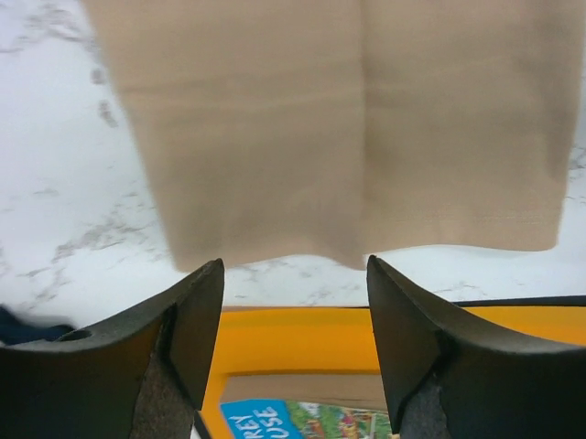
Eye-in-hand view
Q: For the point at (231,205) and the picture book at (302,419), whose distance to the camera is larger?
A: picture book at (302,419)
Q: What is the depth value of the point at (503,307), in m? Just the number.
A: 0.23
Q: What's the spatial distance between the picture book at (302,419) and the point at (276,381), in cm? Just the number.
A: 3
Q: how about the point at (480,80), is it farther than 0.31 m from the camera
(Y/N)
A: N
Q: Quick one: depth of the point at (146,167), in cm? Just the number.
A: 23
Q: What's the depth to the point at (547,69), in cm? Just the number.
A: 16
